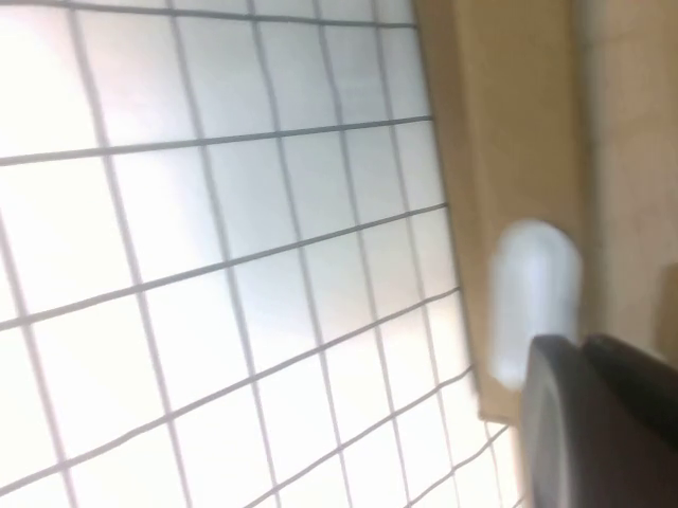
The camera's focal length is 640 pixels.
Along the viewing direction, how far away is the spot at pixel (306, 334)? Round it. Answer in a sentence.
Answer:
The distance from the camera to the spot at pixel (306, 334) is 28 centimeters.
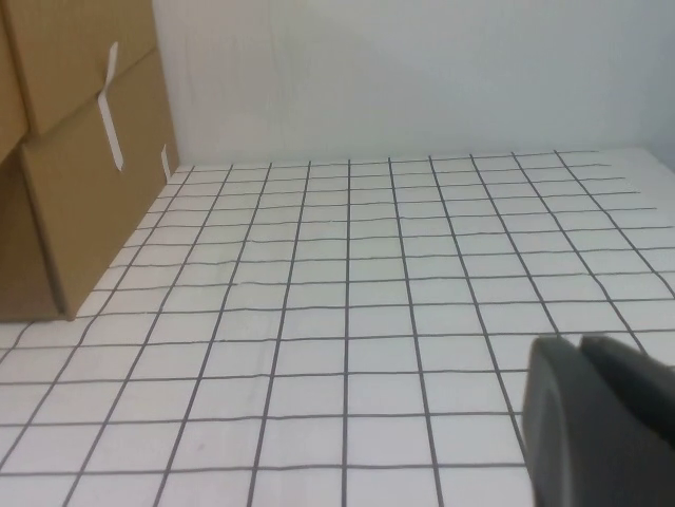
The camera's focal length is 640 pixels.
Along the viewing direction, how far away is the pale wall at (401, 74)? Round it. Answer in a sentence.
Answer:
The distance from the camera to the pale wall at (401, 74) is 67 centimeters.
